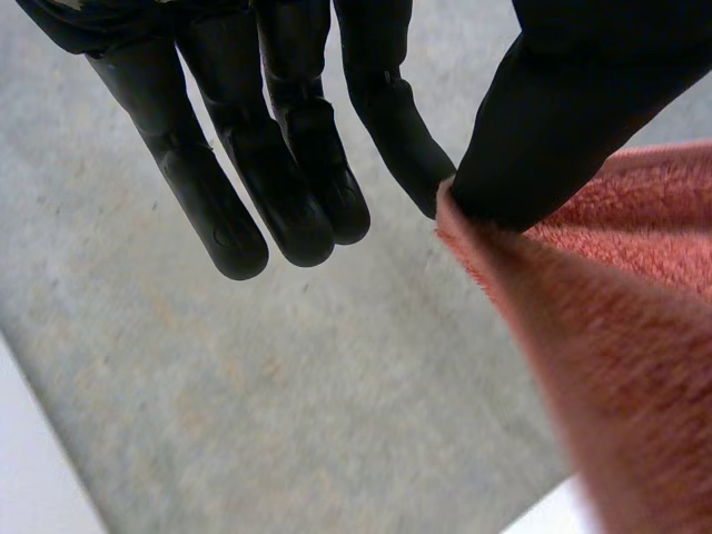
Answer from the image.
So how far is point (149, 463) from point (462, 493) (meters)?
roughly 0.483 m

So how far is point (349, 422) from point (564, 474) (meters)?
roughly 0.357 m

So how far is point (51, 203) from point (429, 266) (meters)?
roughly 0.639 m

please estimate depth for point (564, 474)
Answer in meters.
roughly 0.698 m

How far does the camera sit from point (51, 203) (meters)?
roughly 0.716 m

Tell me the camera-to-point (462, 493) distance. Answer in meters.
roughly 0.681 m

